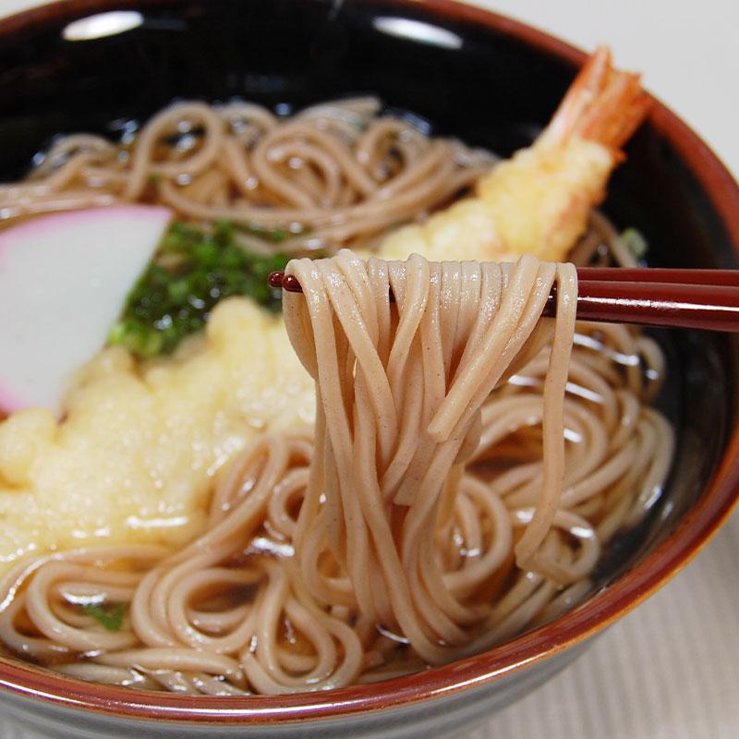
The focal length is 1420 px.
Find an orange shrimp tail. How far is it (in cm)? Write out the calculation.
Pixel: (599, 105)
Opposite edges: (552, 143), (636, 74)
Size in pixels = sqrt((636 - 552)**2 + (143 - 74)**2) = 109 px
True size ~ 2.6 cm
Distance from the camera = focal length * true size / size in pixels = 1420 * 2.6 / 109 = 33.9 cm
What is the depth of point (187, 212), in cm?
36.0
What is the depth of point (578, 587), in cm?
28.8
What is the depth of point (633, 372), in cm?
33.1
